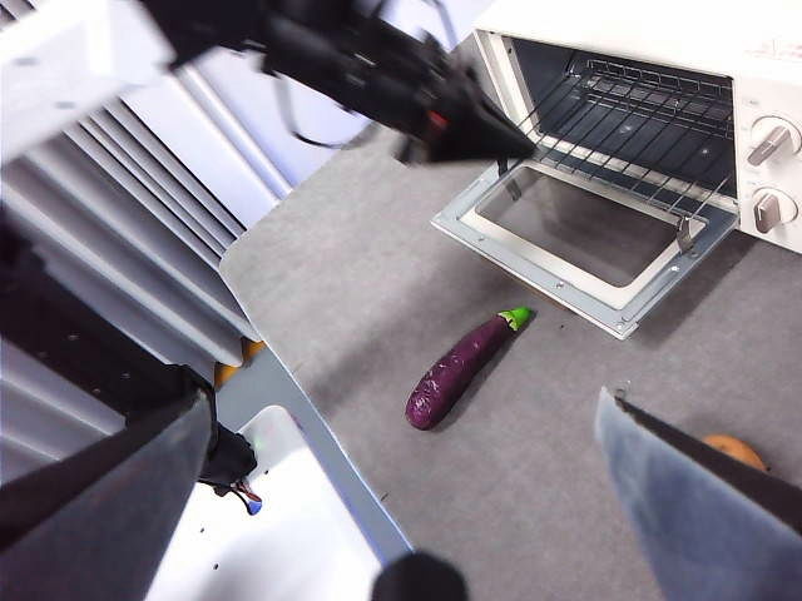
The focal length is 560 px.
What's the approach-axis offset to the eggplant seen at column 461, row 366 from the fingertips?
Around 38.3 centimetres.

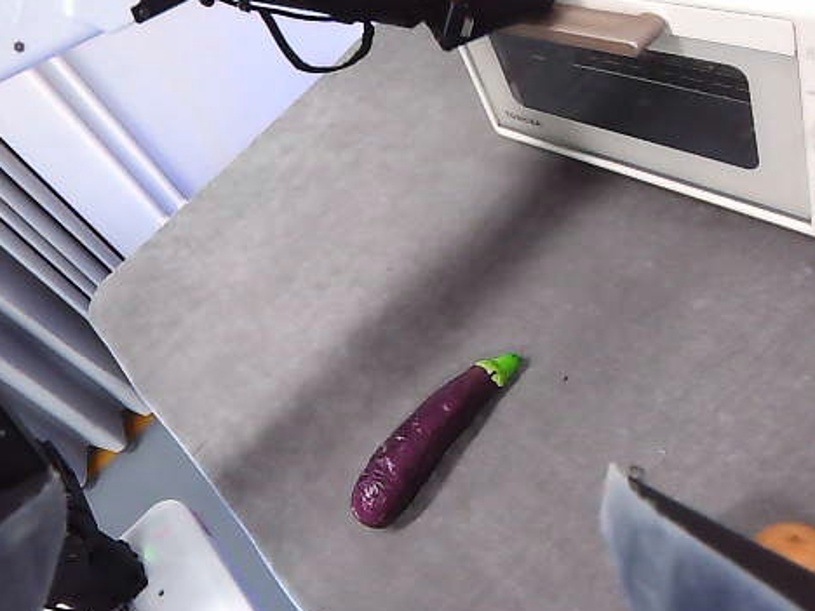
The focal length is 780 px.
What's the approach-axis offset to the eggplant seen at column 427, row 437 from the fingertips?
Around 38.2 centimetres.

